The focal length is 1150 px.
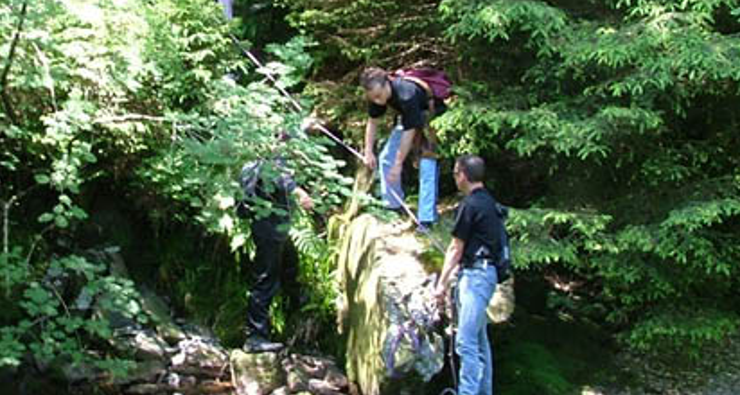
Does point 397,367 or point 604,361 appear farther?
point 604,361

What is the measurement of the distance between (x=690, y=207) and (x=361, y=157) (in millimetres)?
2497

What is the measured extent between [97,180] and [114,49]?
2.07 m

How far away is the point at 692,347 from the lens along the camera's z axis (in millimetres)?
9588

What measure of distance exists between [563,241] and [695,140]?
1506 mm

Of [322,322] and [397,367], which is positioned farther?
[322,322]

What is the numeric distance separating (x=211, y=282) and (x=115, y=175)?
1.27 meters

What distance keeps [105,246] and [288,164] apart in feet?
8.66

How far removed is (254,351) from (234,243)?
104 centimetres

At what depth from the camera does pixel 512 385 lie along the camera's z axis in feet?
29.5

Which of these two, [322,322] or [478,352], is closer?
[478,352]

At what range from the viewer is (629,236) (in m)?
8.91

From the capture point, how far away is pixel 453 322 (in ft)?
27.4

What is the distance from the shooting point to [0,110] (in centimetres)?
827

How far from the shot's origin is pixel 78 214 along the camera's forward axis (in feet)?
24.8

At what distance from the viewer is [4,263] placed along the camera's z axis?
26.4ft

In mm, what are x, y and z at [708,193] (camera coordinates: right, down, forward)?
(2612, -40, 9221)

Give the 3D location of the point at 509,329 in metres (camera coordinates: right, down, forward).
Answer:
(1.13, 1.07, 9.61)

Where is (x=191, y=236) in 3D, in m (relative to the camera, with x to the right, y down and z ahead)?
(-1.58, 0.34, 10.14)

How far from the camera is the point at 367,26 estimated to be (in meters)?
10.5

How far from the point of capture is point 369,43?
10.4 meters
